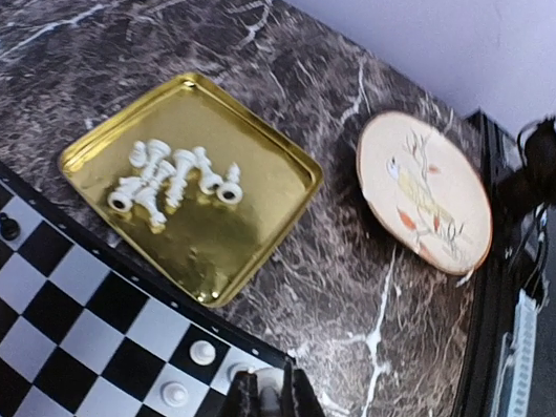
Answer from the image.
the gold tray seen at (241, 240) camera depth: 286 mm.
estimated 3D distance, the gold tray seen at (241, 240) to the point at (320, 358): 113 mm.
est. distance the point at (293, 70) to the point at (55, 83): 274 mm.
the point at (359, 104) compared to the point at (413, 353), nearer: The point at (413, 353).
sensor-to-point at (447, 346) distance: 309 mm.
